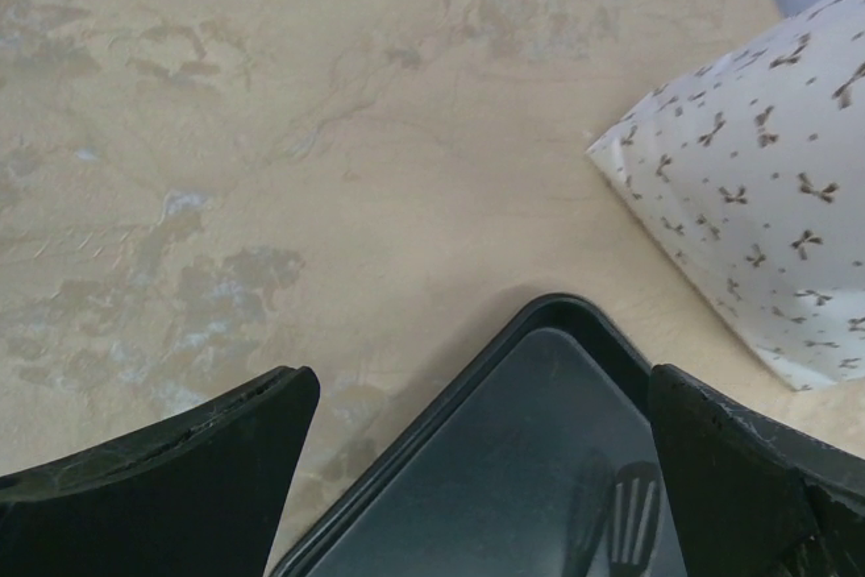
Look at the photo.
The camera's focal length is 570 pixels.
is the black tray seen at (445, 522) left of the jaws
Yes
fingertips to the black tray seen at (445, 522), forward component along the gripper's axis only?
Around 0.022 meters
